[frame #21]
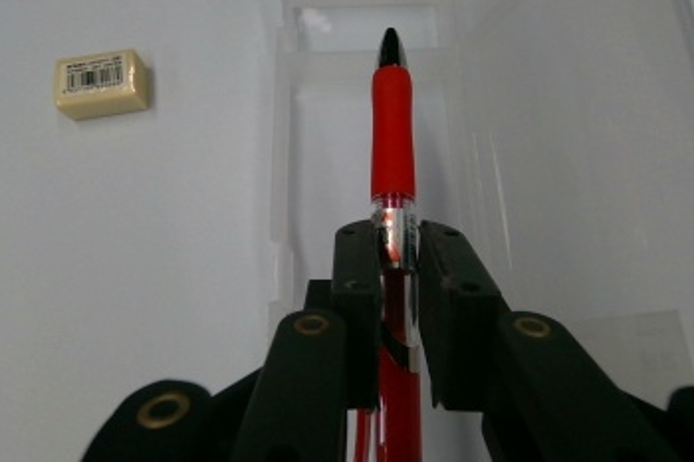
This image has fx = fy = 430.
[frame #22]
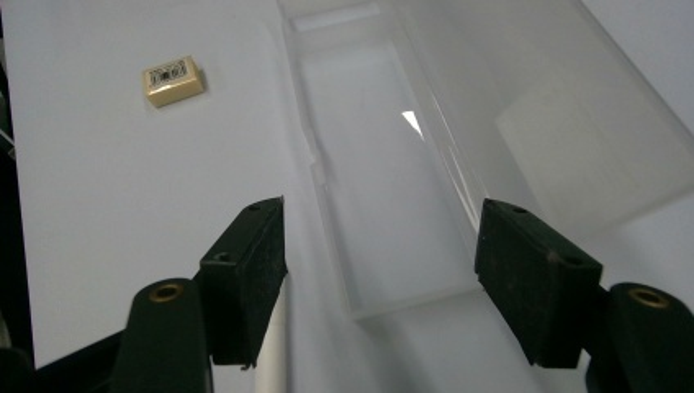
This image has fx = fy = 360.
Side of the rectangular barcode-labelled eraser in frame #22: left.
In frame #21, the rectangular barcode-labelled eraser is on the left.
